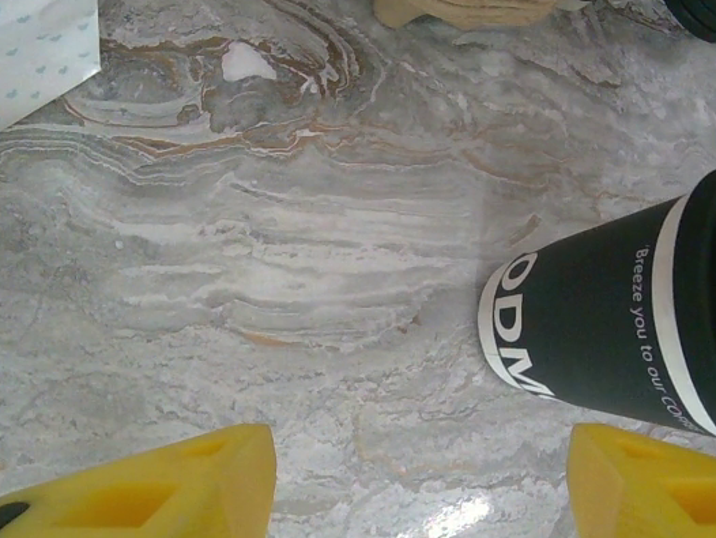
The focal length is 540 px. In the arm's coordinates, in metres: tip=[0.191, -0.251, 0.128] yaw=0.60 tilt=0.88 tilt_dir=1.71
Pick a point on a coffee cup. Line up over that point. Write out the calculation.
Coffee cup: at (611, 334)
Spot straight below the gripper: (271, 439)
Gap right in the image ~ 0.081 m
Gap up in the image ~ 0.031 m
Image right, in the arm's axes = (cos(yaw), sin(yaw)) = (cos(0.60), sin(0.60)) = (0.825, 0.565)
Image up, in the arm's axes = (-sin(yaw), cos(yaw)) = (-0.565, 0.825)
Move = gap right * image right + gap up * image up = 0.081 * (0.825, 0.565) + 0.031 * (-0.565, 0.825) = (0.049, 0.071) m
New position = tip + move = (0.191, -0.251) + (0.049, 0.071) = (0.240, -0.180) m
Distance to move = sqrt(0.049**2 + 0.071**2) = 0.086 m
Lined up to begin with (within 0.02 m)? 0.086 >= 0.02, so no
